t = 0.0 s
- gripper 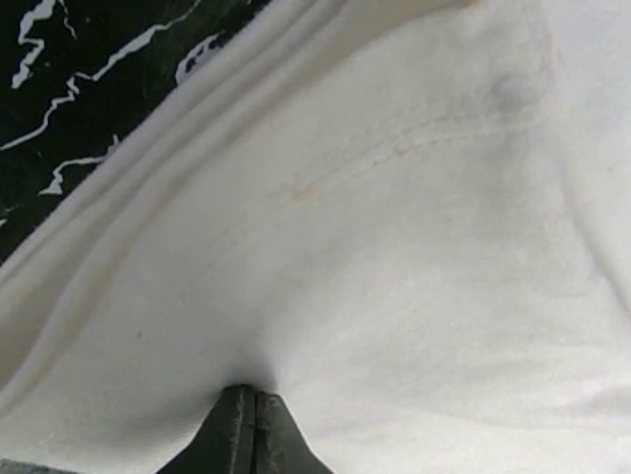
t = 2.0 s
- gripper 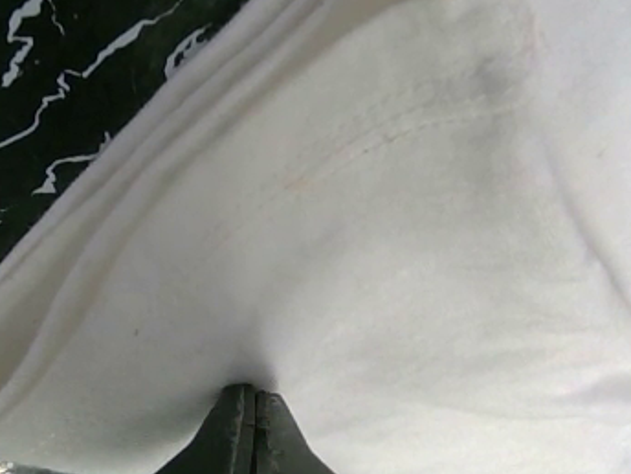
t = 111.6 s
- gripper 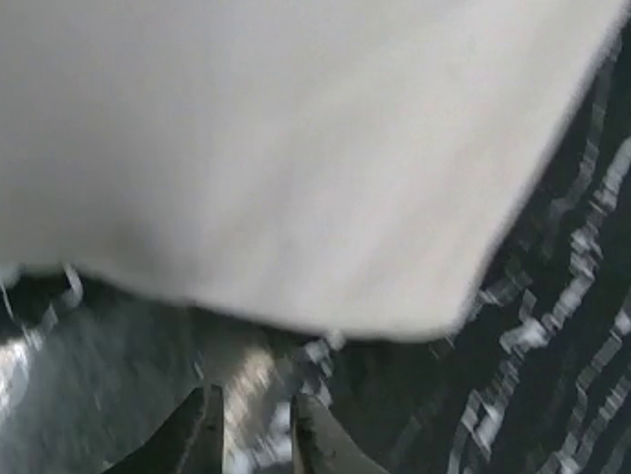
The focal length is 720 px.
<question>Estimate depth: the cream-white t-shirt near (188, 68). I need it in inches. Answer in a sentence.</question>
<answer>The cream-white t-shirt near (188, 68) has a depth from the camera of 6.8 in.</answer>
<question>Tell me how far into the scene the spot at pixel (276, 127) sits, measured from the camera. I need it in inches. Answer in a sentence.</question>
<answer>The distance between the lens and the spot at pixel (276, 127) is 7.4 in.</answer>
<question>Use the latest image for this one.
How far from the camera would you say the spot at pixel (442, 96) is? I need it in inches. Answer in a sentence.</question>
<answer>The camera is separated from the spot at pixel (442, 96) by 8.5 in.</answer>
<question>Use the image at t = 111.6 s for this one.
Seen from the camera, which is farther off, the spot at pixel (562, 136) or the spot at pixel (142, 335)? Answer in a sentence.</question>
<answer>As for the spot at pixel (562, 136) and the spot at pixel (142, 335), the farther away is the spot at pixel (562, 136).</answer>
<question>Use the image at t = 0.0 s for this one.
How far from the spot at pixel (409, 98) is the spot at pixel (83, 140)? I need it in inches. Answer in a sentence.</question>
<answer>The straight-line distance between the spot at pixel (83, 140) and the spot at pixel (409, 98) is 1.8 in.</answer>
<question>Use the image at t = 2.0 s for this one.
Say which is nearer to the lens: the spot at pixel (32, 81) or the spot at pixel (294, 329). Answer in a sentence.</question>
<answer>Between the spot at pixel (32, 81) and the spot at pixel (294, 329), the one that comes first in depth is the spot at pixel (32, 81).</answer>
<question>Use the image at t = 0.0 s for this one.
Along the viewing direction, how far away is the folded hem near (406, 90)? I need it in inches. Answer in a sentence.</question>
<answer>The camera sees the folded hem near (406, 90) at a depth of 4.2 in.</answer>
